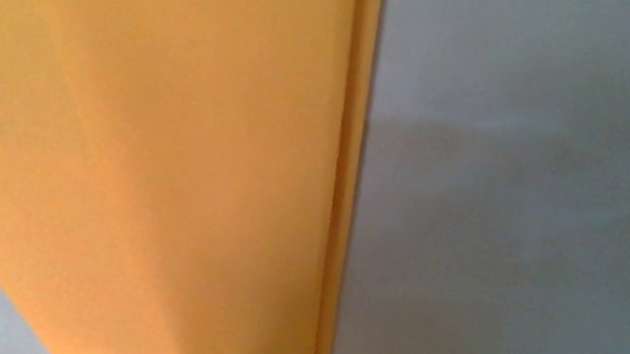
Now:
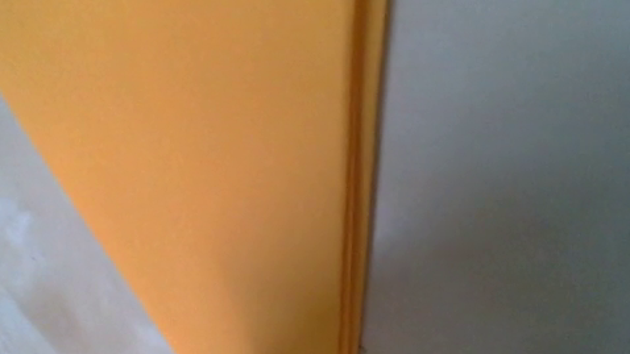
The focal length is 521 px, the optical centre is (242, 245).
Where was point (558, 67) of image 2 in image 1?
[468, 242]
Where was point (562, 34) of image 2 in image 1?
[471, 221]
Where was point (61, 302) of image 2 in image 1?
out of view
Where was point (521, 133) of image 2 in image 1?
[441, 282]
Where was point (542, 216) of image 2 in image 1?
[454, 339]
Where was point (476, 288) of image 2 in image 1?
out of view
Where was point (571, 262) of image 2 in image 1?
out of view
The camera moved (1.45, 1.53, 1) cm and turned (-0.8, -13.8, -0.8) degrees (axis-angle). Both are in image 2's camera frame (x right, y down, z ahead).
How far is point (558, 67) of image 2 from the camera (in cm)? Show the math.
Same point in image 1: (468, 242)
Lens distortion: small
With the camera's turn undone = (468, 242) rotated by (0.8, 13.8, 0.8) degrees = (638, 238)
Shift in y = 238 − 67 = 171 px
Pixels from centre = 238 − 245 = -7 px
Depth = (focal length × move down − pixels from centre × move ahead) ÷ shift = (521 × 1.53 − (-7) × 1) ÷ 171 = (797.13 − (-7)) ÷ 171 = 804.13 ÷ 171 = 4.7 cm
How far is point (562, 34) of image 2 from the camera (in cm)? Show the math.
Same point in image 1: (471, 221)
Lens distortion: small
With the camera's turn undone = (471, 221) rotated by (0.8, 13.8, 0.8) degrees = (643, 214)
Shift in y = 214 − 34 = 180 px
Pixels from centre = 214 − 245 = -31 px
Depth = (focal length × move down − pixels from centre × move ahead) ÷ shift = (521 × 1.53 − (-31) × 1) ÷ 180 = (797.13 − (-31)) ÷ 180 = 828.13 ÷ 180 = 4.6 cm
